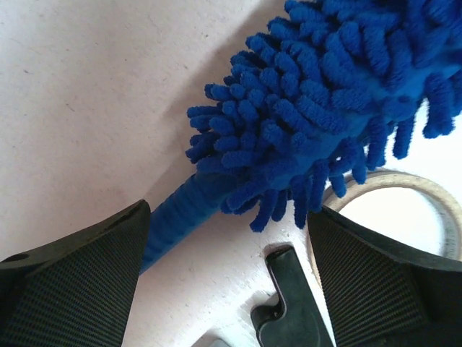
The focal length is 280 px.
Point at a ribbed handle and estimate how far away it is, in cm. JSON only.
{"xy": [196, 200], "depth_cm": 14.0}
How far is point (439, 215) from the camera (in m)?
0.169
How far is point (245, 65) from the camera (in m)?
0.132
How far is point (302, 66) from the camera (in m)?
0.114
